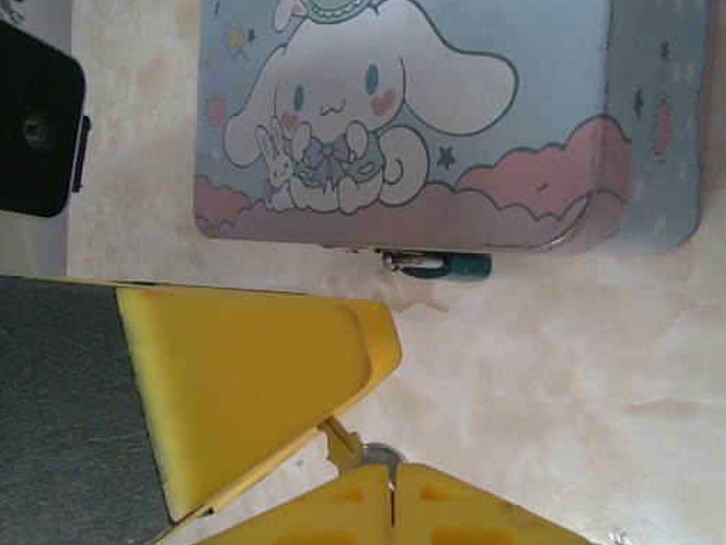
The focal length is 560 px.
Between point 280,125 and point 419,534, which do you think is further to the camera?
point 280,125

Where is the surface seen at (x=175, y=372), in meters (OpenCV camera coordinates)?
(-0.028, 0.015, 0.084)

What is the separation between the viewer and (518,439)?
204mm

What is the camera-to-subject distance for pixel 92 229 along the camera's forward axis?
0.563 m

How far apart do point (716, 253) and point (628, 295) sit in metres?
0.029

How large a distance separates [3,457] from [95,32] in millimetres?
587

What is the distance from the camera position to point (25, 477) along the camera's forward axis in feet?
0.282

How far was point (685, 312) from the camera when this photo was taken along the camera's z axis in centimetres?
16.2

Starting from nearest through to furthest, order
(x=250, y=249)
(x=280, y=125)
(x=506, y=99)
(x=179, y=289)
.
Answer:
(x=179, y=289), (x=506, y=99), (x=280, y=125), (x=250, y=249)

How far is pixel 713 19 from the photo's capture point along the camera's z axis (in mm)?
155

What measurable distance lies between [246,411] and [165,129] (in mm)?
401

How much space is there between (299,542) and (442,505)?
19 millimetres

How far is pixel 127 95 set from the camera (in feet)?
1.642

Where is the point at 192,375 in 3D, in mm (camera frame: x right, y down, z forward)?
(-25, 15, 85)

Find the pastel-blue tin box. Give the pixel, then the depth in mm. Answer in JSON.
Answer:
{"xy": [435, 90], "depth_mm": 139}

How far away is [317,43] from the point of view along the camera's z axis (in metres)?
0.174

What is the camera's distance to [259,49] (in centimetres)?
19.9

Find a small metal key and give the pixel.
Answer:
(368, 451)

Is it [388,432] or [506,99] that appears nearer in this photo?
[506,99]
